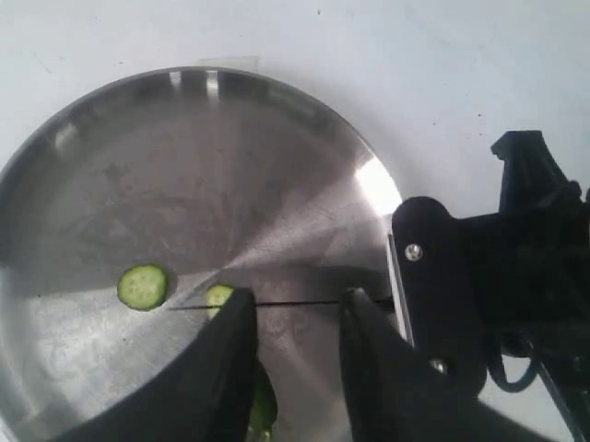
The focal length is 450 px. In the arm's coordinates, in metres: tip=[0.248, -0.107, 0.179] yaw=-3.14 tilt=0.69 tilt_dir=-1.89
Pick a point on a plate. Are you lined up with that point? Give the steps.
Plate: at (277, 102)
Spot straight below the gripper: (226, 329)
Gap right in the picture ≈ 0.028 m
Gap up in the picture ≈ 0.152 m
Picture right, in the arm's axes = (cos(yaw), sin(yaw)) = (cos(-3.14), sin(-3.14)) = (-1.000, -0.002)
Picture up, in the arm's axes = (-sin(yaw), cos(yaw)) = (0.002, -1.000)
Move = gap right × picture right + gap up × picture up = 0.028 × (-1.000, -0.002) + 0.152 × (0.002, -1.000) = (-0.028, -0.152) m
Goal = tip + move = (0.248, -0.107) + (-0.028, -0.152) = (0.220, -0.259) m
Length of the move = √((-0.028)² + (-0.152)²) = 0.155 m
Lined up (within 0.02 m)? 0.155 ≥ 0.02, so no
